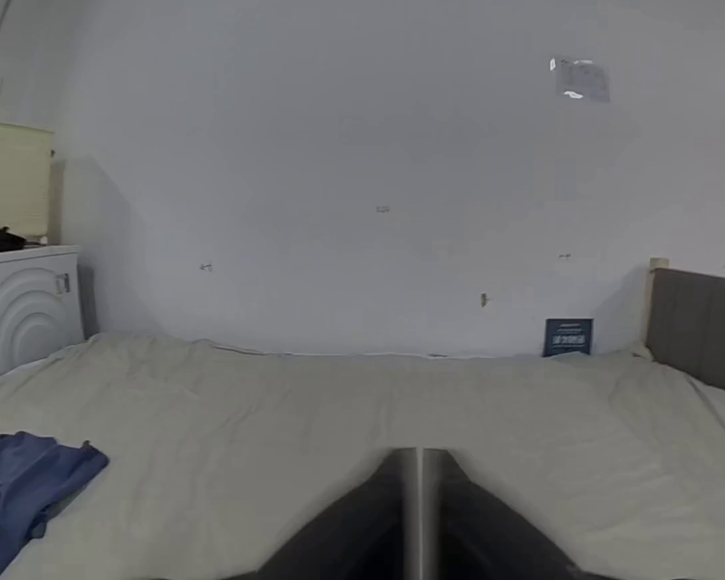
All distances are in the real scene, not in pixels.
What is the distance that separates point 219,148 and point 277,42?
43.2 centimetres

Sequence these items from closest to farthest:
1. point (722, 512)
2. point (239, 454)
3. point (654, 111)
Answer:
1. point (722, 512)
2. point (239, 454)
3. point (654, 111)

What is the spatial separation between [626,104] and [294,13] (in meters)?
1.245

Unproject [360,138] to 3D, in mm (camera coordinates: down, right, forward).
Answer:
(-490, -16, 1174)

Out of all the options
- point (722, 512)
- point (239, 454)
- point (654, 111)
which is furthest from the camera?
point (654, 111)

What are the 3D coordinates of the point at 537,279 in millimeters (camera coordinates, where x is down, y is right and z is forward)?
(-33, 567, 1146)

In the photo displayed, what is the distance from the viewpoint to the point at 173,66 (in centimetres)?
123.8

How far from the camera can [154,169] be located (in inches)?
51.38

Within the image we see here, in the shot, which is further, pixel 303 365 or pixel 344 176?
pixel 344 176

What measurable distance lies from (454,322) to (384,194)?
18.52 inches

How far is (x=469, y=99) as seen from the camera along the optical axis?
3.621 ft

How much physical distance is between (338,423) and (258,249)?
74.6 cm

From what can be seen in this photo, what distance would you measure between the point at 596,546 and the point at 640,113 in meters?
1.366

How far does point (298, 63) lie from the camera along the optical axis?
46.01 inches

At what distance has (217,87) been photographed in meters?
1.222

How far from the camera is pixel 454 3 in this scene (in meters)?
1.056

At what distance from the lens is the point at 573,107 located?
41.30 inches

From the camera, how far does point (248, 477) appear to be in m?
0.531

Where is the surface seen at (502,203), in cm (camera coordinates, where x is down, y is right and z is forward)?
(-27.9, 44.2, 113.4)

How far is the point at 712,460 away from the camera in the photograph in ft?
1.341

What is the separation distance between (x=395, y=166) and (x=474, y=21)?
1.988 feet

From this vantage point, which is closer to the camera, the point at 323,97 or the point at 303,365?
the point at 303,365

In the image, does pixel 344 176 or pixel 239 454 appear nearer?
pixel 239 454
